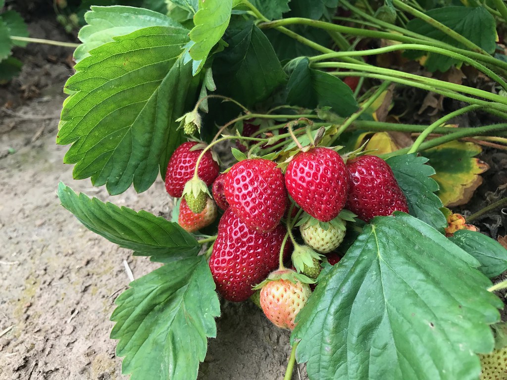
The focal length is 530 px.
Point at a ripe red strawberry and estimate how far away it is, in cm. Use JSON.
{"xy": [244, 257], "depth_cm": 27.2}
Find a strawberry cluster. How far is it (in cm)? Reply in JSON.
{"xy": [271, 220], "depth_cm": 25.6}
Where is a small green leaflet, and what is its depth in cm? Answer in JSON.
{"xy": [126, 108], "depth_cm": 29.6}
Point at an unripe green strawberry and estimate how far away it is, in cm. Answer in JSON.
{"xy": [323, 235], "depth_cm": 25.4}
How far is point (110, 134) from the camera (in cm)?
29.7
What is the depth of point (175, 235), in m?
0.286
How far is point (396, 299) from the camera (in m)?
0.230
